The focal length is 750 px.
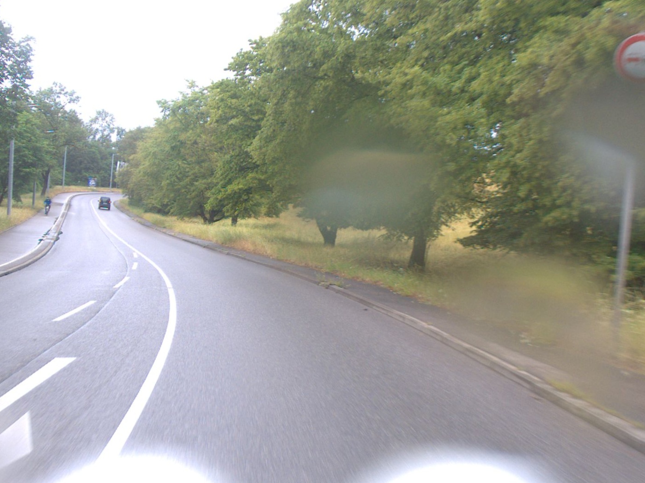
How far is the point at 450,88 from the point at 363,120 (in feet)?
23.4

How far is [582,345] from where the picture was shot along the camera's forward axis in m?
9.34

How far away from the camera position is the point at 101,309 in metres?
13.4

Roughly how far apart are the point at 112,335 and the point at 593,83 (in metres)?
7.83

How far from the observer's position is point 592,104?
41.9ft

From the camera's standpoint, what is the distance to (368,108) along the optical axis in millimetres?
23014

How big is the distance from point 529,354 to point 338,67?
53.0ft

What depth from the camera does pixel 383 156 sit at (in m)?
22.3

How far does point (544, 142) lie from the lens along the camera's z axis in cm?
1313

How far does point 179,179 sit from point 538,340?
62323mm

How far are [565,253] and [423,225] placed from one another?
30.4ft

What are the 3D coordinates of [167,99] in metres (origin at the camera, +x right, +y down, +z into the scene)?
(-14.84, -13.01, 70.86)

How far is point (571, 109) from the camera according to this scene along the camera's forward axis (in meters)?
13.4

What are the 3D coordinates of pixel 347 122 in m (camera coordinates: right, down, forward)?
(0.81, -3.77, 24.68)

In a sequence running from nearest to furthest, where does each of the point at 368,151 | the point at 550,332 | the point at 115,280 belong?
the point at 550,332
the point at 115,280
the point at 368,151

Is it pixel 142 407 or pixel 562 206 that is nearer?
pixel 142 407

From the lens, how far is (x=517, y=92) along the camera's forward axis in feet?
41.4

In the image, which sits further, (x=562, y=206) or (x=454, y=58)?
(x=454, y=58)

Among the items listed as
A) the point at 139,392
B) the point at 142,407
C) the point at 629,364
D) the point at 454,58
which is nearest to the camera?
the point at 142,407

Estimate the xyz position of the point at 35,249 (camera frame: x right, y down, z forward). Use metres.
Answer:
(-12.30, 0.33, 31.49)

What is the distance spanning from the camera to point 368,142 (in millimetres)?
22316

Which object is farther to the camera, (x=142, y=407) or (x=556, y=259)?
(x=556, y=259)

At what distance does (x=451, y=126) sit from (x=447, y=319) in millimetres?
3697
